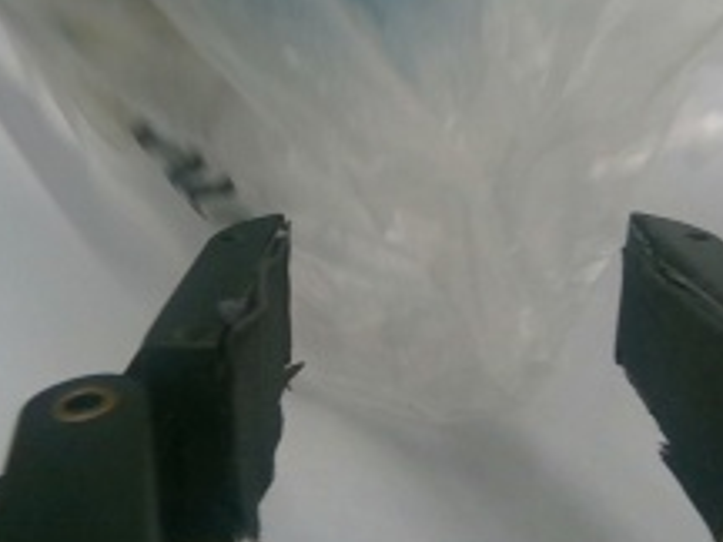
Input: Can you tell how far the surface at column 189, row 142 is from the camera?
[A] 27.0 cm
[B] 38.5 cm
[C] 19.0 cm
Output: [C]
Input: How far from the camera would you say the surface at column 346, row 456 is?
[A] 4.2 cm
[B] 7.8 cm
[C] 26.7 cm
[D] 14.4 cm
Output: [D]
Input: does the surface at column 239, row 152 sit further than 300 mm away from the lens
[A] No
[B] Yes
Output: [A]
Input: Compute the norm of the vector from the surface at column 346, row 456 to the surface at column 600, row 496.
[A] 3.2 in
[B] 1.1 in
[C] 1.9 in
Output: [C]
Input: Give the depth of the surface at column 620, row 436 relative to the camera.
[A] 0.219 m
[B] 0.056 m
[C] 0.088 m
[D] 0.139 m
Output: [D]
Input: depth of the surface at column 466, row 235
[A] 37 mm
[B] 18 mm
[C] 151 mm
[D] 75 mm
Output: [C]
